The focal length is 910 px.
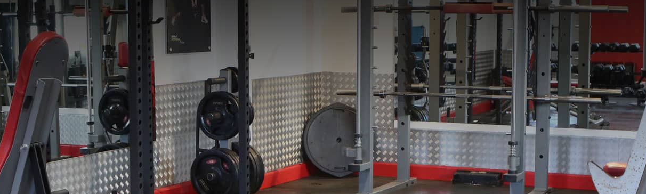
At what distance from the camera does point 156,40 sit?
21.0 ft

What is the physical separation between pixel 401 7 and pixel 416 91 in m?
0.95

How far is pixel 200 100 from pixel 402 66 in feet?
5.53

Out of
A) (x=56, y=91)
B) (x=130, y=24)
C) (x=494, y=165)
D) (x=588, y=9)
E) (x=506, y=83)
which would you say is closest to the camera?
(x=56, y=91)

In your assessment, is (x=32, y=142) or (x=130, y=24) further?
(x=130, y=24)

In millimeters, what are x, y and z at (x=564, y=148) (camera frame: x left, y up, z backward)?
(-1943, -418, -7535)

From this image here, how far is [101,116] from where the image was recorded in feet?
20.3

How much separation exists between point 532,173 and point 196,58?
3003 millimetres

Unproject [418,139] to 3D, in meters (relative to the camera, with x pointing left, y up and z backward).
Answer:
(-0.82, -0.37, -8.03)

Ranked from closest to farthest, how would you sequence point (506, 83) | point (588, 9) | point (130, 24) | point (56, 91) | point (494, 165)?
point (56, 91) < point (130, 24) < point (588, 9) < point (494, 165) < point (506, 83)

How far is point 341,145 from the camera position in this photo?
7.99 metres

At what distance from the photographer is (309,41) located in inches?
318

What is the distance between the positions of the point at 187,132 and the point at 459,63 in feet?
10.1

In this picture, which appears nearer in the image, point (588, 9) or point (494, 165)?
point (588, 9)

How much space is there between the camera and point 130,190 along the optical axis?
18.4 feet

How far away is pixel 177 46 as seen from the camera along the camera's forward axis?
6.60m

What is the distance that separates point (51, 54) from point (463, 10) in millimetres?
4005

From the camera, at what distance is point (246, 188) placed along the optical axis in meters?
5.55

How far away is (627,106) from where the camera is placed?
1375 centimetres

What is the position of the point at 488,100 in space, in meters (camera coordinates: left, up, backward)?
(-2.23, -0.05, -12.56)

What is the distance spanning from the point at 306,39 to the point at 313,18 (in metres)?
0.20

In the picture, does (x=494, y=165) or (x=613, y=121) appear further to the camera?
(x=613, y=121)

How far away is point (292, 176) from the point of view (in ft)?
25.9
